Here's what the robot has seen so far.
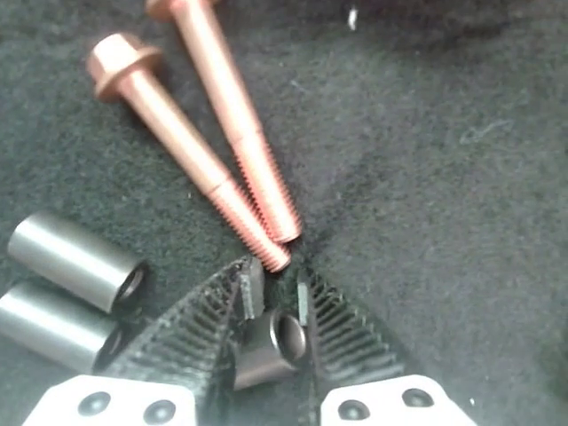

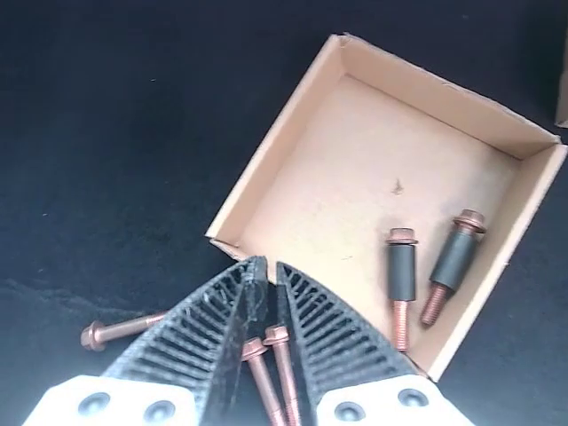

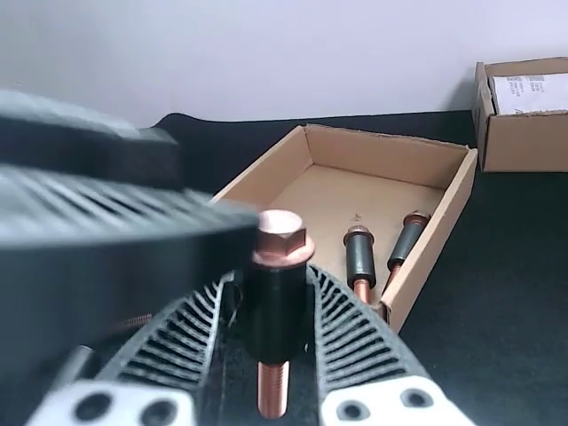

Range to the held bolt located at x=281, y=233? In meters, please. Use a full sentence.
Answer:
Looking through the camera, the held bolt located at x=281, y=233 is about 0.110 m away.
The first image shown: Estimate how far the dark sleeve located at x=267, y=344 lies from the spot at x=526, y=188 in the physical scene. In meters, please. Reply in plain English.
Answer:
Straight-line distance, the spot at x=526, y=188 to the dark sleeve located at x=267, y=344: 0.089 m.
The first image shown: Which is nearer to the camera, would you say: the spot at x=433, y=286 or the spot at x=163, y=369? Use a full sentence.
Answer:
Out of the spot at x=433, y=286 and the spot at x=163, y=369, closest to the camera is the spot at x=163, y=369.
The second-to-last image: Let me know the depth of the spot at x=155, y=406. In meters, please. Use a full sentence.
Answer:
The z-distance from the camera to the spot at x=155, y=406 is 0.073 m.
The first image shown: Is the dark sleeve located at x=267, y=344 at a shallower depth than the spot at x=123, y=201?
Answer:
Yes
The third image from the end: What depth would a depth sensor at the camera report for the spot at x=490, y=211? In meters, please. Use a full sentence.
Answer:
The distance from the camera to the spot at x=490, y=211 comes out to 0.121 m.
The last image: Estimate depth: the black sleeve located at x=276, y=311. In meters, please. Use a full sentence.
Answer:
Along the camera's viewing axis, the black sleeve located at x=276, y=311 is 0.119 m out.
